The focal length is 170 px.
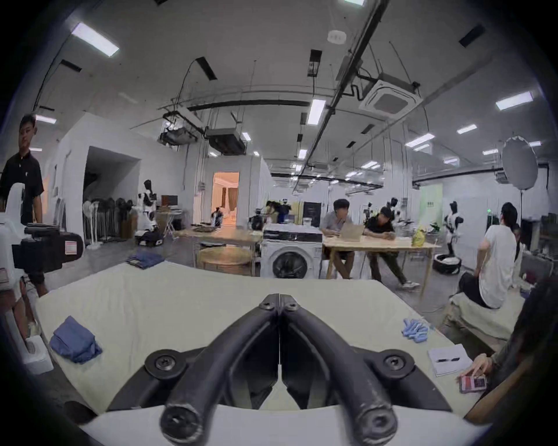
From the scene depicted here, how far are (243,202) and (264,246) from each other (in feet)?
16.654

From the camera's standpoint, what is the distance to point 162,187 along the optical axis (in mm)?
4679

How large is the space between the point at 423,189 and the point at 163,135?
871.4 centimetres

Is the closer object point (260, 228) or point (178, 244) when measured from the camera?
point (260, 228)

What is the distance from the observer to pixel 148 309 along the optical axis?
53.2 centimetres

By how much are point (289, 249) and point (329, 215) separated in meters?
1.071

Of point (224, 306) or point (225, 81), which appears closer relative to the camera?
point (224, 306)

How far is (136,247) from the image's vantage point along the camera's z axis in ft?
9.400

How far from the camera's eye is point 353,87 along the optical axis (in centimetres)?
261.6

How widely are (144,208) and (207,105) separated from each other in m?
2.981

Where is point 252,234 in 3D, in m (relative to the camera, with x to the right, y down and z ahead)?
(-0.299, 0.129, 1.839)

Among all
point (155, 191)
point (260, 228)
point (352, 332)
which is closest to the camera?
point (352, 332)

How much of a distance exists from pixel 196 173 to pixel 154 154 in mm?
1812

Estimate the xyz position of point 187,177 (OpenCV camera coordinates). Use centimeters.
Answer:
(-350.6, -176.2, 555.1)

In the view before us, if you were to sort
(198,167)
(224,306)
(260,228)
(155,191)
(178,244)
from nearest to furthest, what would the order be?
(224,306)
(260,228)
(178,244)
(155,191)
(198,167)

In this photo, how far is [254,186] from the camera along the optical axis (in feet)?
20.833

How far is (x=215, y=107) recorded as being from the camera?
11.144ft

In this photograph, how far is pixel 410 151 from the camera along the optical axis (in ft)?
16.438

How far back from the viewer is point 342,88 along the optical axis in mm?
2449

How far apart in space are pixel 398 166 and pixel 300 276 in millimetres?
6340

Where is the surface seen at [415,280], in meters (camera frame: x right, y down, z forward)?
(2.429, 1.016, 2.168)

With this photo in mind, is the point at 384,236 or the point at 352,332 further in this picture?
the point at 384,236

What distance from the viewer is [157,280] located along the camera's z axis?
81.2cm
